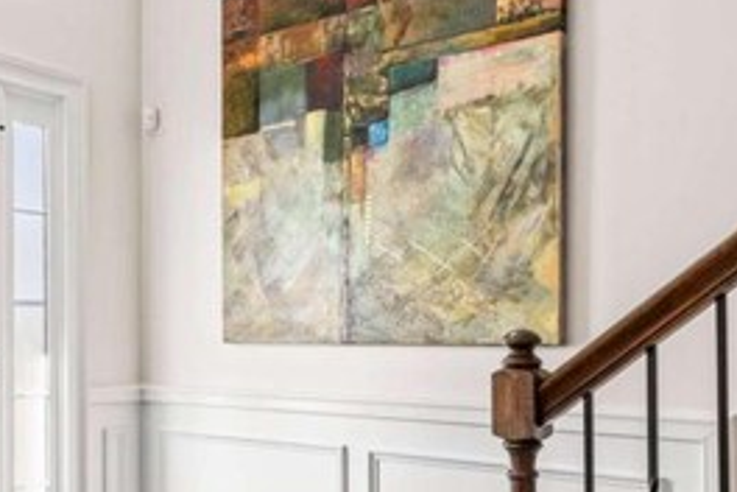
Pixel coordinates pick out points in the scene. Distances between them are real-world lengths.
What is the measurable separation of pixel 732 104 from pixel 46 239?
93.1 inches

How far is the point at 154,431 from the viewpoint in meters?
3.59

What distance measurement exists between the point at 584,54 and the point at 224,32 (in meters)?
1.40

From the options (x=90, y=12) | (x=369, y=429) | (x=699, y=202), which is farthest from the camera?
(x=90, y=12)

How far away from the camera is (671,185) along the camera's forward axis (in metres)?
2.57

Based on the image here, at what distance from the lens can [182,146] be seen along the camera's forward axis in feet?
11.9

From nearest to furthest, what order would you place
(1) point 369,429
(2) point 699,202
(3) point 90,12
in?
(2) point 699,202 → (1) point 369,429 → (3) point 90,12

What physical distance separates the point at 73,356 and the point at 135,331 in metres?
0.34

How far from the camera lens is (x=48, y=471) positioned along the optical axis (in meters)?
3.31

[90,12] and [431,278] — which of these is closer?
[431,278]

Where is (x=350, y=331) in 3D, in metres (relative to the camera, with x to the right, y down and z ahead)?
(-0.07, 0.29, 3.06)

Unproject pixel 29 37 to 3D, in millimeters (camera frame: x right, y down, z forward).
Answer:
(-1268, -767, 3373)

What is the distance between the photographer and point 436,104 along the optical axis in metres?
2.92

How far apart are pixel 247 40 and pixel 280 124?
37 cm

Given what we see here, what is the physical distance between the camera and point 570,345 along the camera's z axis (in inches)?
105

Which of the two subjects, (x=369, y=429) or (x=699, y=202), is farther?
(x=369, y=429)

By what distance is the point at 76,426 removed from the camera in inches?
133

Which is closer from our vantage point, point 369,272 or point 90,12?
point 369,272

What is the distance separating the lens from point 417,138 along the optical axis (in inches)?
116

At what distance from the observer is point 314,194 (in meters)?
3.17

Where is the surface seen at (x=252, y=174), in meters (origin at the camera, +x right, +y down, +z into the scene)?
(-0.43, -0.25, 3.34)

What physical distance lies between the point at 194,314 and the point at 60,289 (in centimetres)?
53

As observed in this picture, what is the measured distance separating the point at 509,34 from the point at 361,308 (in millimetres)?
953
